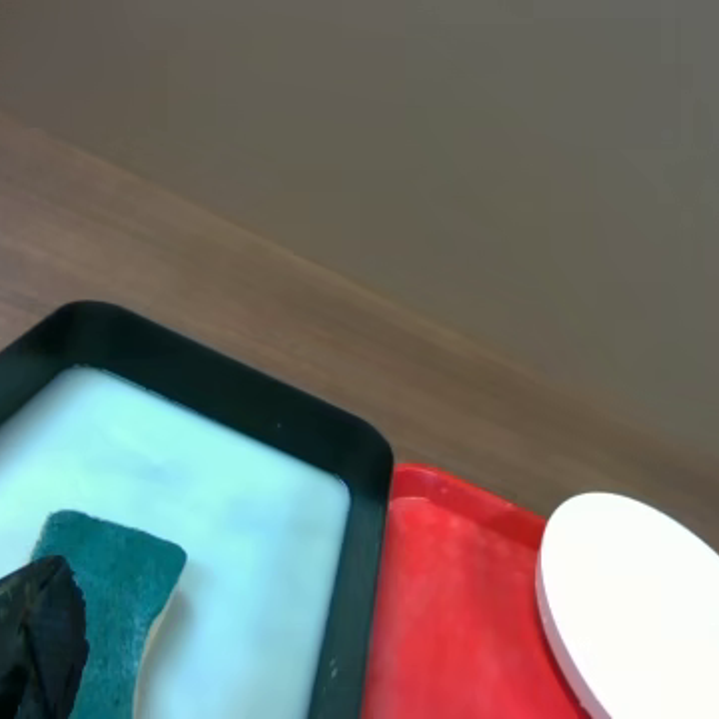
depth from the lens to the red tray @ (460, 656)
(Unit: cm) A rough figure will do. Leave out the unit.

32

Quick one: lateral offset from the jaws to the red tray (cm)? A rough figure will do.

right 3

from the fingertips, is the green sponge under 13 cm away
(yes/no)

no

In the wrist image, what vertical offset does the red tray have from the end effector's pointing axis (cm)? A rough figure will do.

down 20

